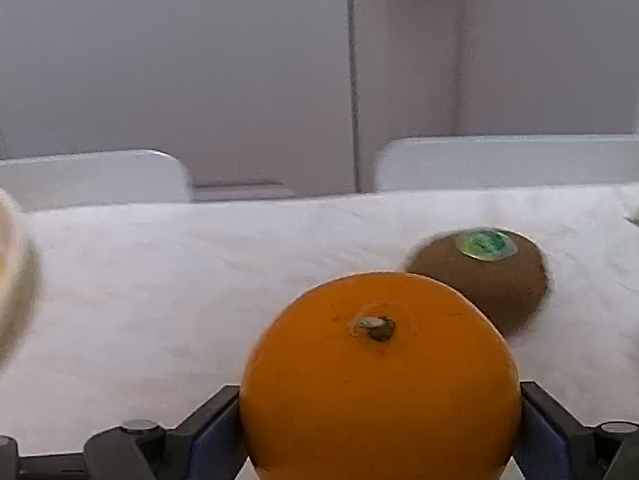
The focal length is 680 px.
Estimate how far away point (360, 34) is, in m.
1.187
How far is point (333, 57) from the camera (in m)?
1.216
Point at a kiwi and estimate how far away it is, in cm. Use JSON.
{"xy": [482, 274], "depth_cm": 27.5}
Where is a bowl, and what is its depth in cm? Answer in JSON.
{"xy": [5, 292], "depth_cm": 26.7}
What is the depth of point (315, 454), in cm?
11.9
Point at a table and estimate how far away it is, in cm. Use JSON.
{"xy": [173, 306], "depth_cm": 30.7}
